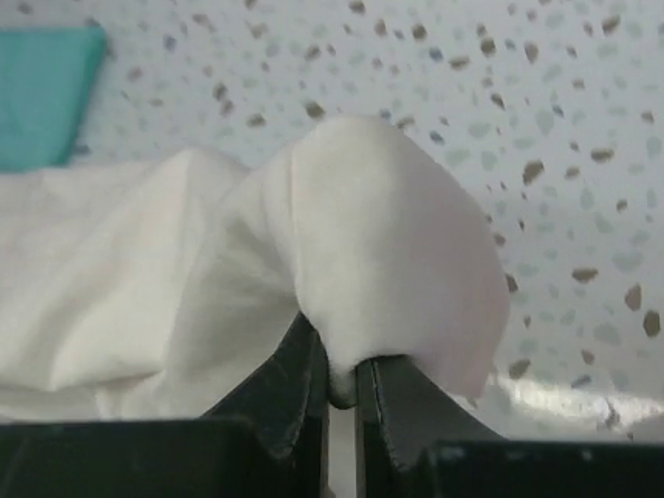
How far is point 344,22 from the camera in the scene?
62.9 cm

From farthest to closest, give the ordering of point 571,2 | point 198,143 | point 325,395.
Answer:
point 198,143
point 571,2
point 325,395

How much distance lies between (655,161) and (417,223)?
44.0 cm

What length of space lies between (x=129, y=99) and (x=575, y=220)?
48.1 cm

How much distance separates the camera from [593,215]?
0.492 meters

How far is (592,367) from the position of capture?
45.4 cm

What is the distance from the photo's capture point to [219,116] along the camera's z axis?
63.2 cm

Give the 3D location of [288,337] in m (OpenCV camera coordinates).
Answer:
(-0.008, 0.017, 0.117)

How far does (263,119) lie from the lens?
61.4cm

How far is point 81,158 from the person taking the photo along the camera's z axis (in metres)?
0.665

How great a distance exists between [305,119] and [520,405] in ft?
1.086

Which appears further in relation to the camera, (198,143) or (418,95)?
(198,143)

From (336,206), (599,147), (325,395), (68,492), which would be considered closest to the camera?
(68,492)

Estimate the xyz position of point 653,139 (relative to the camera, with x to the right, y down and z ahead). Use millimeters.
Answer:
(270, -91, 499)

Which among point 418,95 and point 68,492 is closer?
point 68,492

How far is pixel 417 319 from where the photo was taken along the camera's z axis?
123 millimetres

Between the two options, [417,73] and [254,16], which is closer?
[417,73]

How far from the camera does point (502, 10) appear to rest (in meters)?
0.582

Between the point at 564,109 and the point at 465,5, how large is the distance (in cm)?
15.3

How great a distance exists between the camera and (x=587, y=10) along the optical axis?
0.556m

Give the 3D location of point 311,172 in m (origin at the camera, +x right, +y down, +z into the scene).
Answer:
(-0.004, -0.017, 0.138)

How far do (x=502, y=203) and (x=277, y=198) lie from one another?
1.346ft

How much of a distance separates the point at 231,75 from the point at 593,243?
39.9 cm
